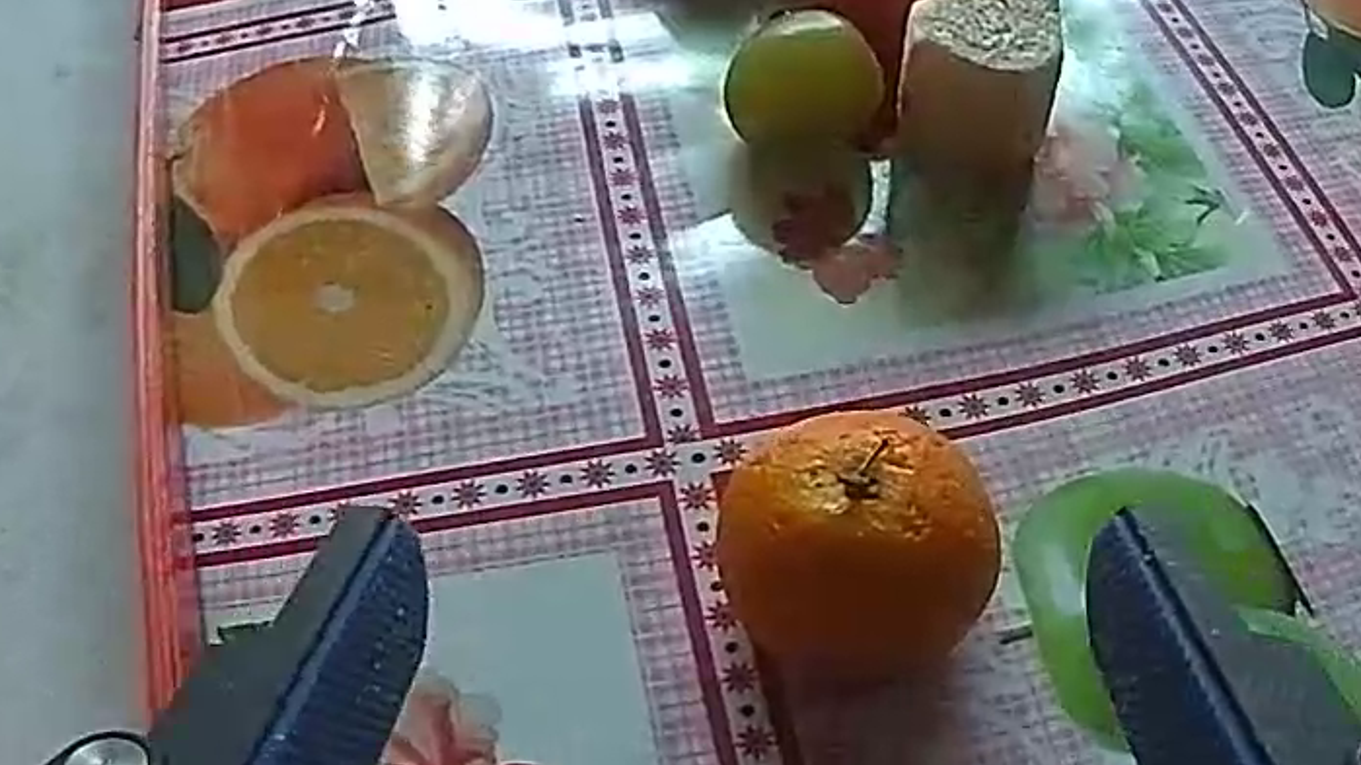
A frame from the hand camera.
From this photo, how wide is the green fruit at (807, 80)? Approximately 0.027 m.
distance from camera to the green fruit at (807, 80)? Maybe 0.205 m.
